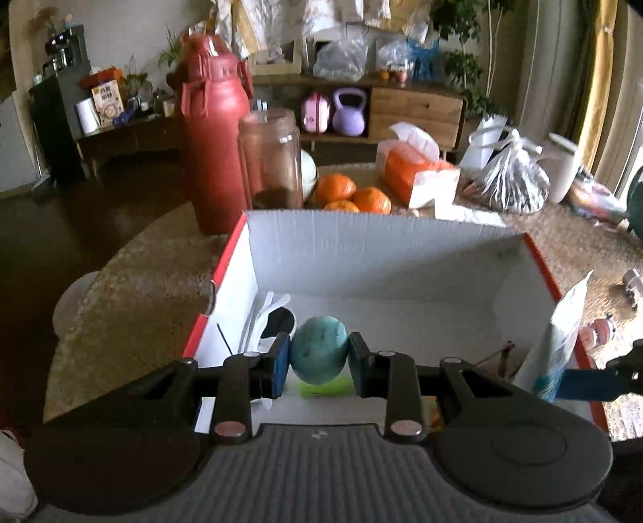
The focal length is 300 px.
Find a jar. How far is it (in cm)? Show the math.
Location: (273, 161)
Edges: (240, 161), (301, 158)
Span in the image = sqrt((301 - 240)**2 + (161 - 158)**2) = 61 px
Physical span ~ 6.3 cm
Depth = focal length * physical span / span in the image = 300 * 6.3 / 61 = 31.0 cm
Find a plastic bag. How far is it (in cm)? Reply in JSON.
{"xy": [515, 181], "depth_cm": 44.6}
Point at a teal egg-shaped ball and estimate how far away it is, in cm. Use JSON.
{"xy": [318, 350], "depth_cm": 13.4}
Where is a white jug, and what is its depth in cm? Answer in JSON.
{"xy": [565, 165], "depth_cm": 43.4}
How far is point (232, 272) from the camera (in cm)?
23.6
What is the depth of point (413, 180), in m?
0.416
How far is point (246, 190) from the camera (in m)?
0.317
